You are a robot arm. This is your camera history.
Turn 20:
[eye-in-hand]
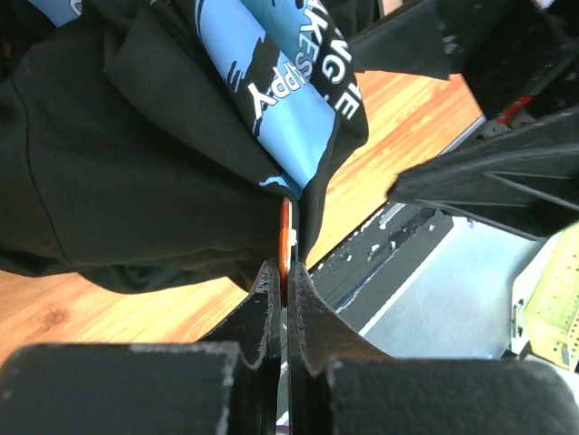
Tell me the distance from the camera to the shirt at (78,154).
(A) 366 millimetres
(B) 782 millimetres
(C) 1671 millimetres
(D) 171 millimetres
D
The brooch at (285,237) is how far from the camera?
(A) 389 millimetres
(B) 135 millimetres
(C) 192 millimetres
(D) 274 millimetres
B
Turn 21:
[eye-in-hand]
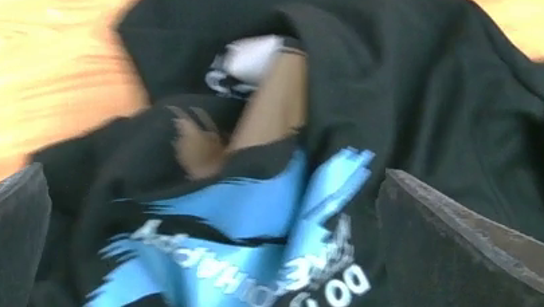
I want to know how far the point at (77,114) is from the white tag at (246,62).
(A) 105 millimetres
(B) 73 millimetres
A
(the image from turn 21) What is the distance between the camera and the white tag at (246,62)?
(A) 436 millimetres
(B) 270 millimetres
B
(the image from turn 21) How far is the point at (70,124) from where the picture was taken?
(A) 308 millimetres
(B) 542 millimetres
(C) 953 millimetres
A
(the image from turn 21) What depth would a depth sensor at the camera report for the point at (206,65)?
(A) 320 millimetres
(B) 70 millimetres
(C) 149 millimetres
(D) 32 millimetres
A
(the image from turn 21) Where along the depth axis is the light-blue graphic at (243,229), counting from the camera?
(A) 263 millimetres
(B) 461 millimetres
A
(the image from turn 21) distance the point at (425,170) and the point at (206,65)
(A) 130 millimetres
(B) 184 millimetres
A
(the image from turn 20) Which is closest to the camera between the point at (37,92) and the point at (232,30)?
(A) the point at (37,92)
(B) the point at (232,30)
B
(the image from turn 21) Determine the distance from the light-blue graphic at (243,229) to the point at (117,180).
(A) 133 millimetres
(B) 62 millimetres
B
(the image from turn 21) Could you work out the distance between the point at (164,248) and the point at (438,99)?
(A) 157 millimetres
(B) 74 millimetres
A
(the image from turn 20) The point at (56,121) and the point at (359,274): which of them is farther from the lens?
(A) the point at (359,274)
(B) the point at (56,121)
A
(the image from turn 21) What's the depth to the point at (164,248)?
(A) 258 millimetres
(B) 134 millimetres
A
